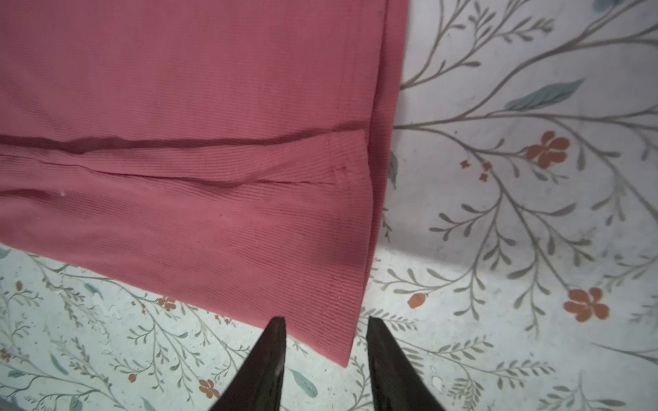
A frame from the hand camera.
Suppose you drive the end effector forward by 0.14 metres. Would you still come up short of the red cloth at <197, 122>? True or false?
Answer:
false
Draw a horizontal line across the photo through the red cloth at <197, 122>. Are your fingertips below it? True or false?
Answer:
true
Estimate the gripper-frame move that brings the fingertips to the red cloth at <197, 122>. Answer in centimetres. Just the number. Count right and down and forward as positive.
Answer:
[-7.2, -6.6, 7.6]
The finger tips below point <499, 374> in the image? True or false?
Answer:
false
